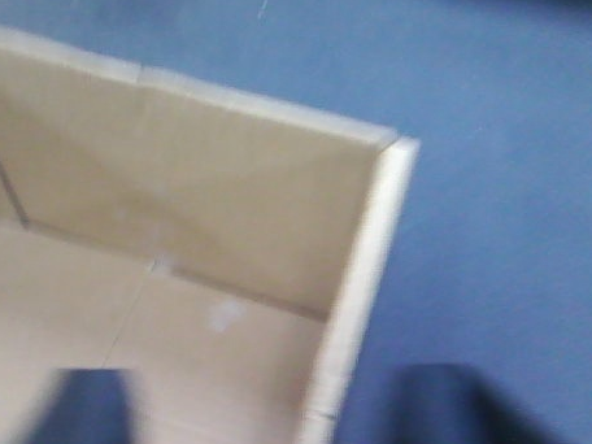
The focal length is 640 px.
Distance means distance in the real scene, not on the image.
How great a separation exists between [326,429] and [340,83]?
1.627ft

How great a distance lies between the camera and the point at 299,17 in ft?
2.387

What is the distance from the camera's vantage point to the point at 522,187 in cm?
58.8

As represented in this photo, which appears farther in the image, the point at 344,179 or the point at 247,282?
the point at 247,282

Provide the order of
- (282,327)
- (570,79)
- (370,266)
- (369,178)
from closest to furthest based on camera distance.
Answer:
(370,266)
(369,178)
(282,327)
(570,79)

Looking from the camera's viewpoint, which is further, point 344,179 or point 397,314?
point 397,314

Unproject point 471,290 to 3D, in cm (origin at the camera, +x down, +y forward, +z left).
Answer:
(5.5, 52.3, -14.0)

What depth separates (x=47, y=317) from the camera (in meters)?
0.464

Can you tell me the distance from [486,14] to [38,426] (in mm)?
734

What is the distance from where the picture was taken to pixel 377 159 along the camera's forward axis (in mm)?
337

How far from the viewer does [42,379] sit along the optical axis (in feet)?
1.414

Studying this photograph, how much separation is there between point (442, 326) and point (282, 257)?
0.149m

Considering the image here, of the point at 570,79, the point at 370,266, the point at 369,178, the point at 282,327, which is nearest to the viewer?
the point at 370,266

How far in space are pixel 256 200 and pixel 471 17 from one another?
1.478 feet

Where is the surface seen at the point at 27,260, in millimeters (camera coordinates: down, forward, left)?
(30, 490, 210)

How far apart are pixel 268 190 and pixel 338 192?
0.044 m

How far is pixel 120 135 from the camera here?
0.380 metres

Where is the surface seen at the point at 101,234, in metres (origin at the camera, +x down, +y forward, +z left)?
(0.009, 0.482, 0.149)

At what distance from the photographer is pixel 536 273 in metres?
0.535

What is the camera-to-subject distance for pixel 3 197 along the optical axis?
478 mm

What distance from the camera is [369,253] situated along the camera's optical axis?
0.259 m

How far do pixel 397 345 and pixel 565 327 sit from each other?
0.131m

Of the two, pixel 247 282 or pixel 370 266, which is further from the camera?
pixel 247 282
